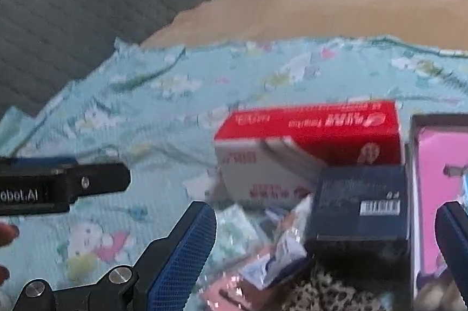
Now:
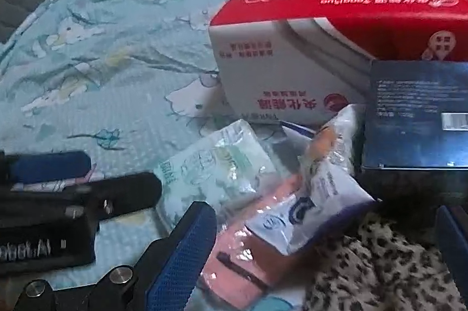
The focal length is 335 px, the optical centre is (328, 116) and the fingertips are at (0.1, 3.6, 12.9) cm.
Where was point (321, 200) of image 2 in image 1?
[280, 256]
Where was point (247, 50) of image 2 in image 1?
[239, 157]
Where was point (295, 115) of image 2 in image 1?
[274, 202]
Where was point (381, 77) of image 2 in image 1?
[324, 179]
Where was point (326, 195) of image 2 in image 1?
[282, 253]
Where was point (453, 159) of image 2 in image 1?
[364, 232]
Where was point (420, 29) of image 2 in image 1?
[354, 143]
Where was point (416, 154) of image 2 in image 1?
[340, 229]
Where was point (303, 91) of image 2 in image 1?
[279, 185]
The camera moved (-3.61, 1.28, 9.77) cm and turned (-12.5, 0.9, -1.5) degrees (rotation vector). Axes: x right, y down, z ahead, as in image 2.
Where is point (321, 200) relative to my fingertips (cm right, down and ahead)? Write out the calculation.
Same point in image 1: (280, 256)
Lens distortion: too large to triangulate
Depth by eye ≈ 13.4 cm
Right of the camera = (x - centre x) × depth / focal length = (321 - 328) × 13.4 / 335 = -0.3 cm
Down from the camera = (y - centre y) × depth / focal length = (200 - 116) × 13.4 / 335 = 3.4 cm
From the fingertips = (right, down, depth) - fingertips = (-0.3, 3.4, 13.4) - (0.1, 3.6, 12.9) = (-0.4, -0.2, 0.5) cm
Would closing now pinch that exact spot? maybe
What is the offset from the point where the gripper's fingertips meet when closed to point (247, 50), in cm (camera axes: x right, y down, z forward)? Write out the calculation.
Same point in image 1: (239, 157)
Lens distortion: too large to triangulate
Depth by eye ≈ 20.6 cm
Right of the camera ≈ -5.2 cm
Down from the camera ≈ -4.2 cm
From the fingertips = (right, down, depth) - fingertips = (-5.2, -4.2, 20.6) - (0.1, 3.6, 12.9) = (-5.3, -7.8, 7.7) cm
Would closing now pinch that exact spot? no
